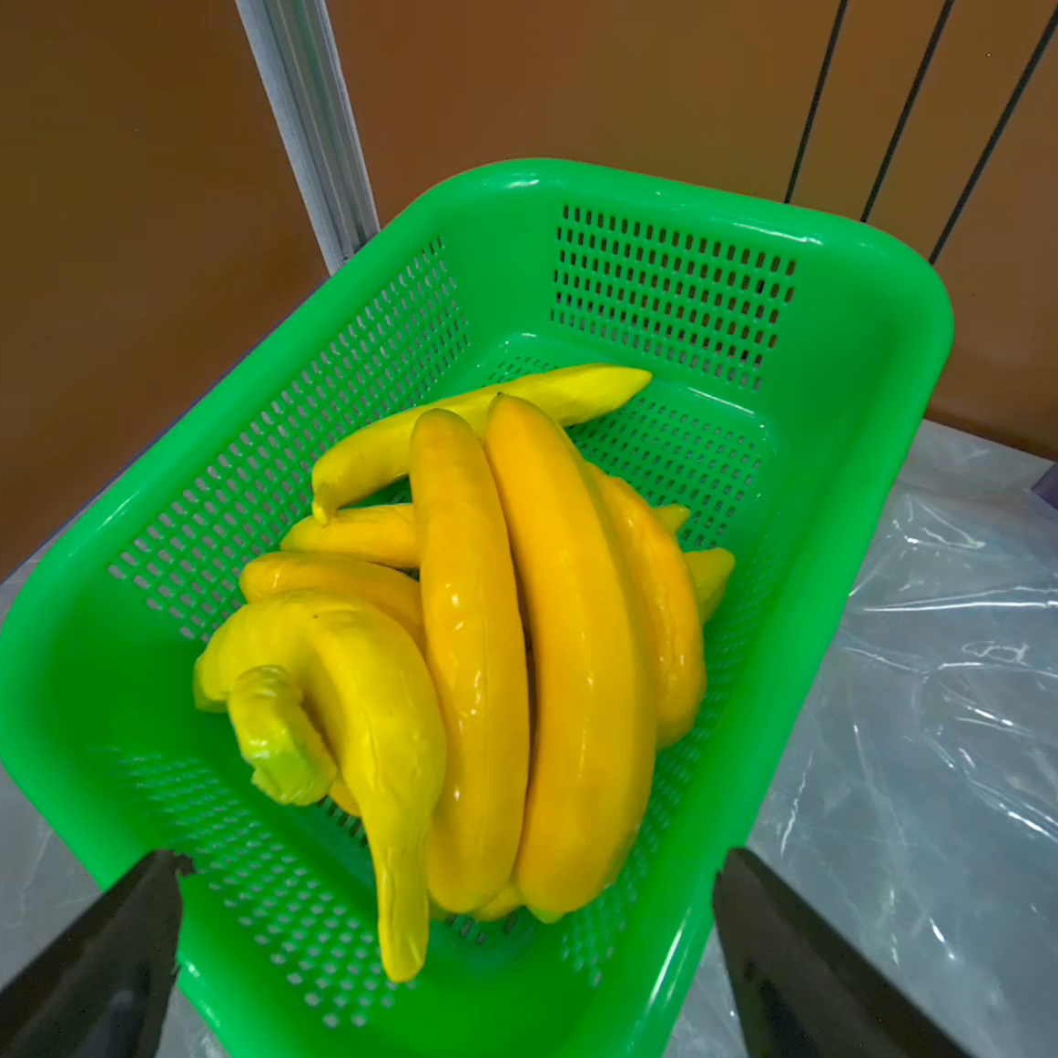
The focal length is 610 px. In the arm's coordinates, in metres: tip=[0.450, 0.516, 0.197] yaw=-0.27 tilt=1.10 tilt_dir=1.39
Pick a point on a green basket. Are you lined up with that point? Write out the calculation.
Green basket: pixel (900, 378)
Where the gripper would land if it went straight down: (523, 955)
Error right in the image ≈ 0.160 m
Error up in the image ≈ 0.170 m
Image right, in the arm's axes = (cos(yaw), sin(yaw)) = (cos(-0.27), sin(-0.27)) = (0.964, -0.267)
Image up, in the arm's axes = (-sin(yaw), cos(yaw)) = (0.267, 0.964)
Move = error right · image right + error up · image up = 0.160 · (0.964, -0.267) + 0.170 · (0.267, 0.964) = (0.200, 0.121) m
New position = tip + move = (0.450, 0.516) + (0.200, 0.121) = (0.650, 0.637) m
Length of the move = √(0.200² + 0.121²) = 0.234 m
Lined up (within 0.02 m)? 0.234 ≥ 0.02, so no
